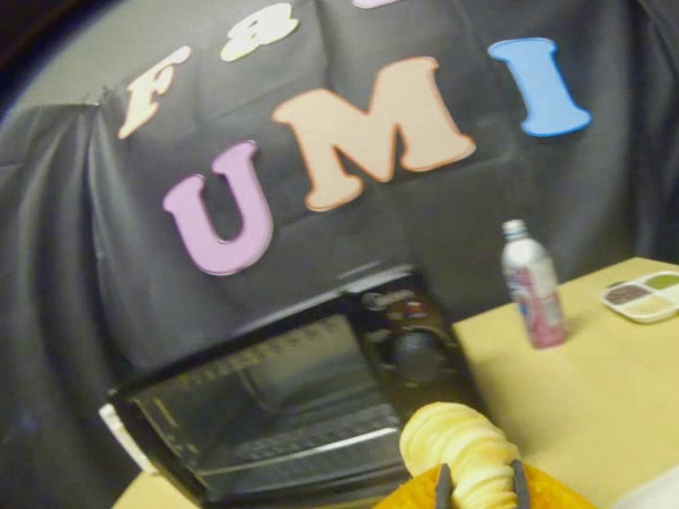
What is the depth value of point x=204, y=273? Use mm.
The camera is 845 mm from point x=204, y=273.
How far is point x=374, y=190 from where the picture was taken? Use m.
Its depth is about 0.723 m.
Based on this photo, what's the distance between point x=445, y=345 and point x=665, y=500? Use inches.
I'd say 7.7 in.
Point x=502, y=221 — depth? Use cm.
Roughly 67.3 cm from the viewpoint.
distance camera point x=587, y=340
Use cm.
That's 38.0 cm.
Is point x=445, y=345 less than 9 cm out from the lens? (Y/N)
N
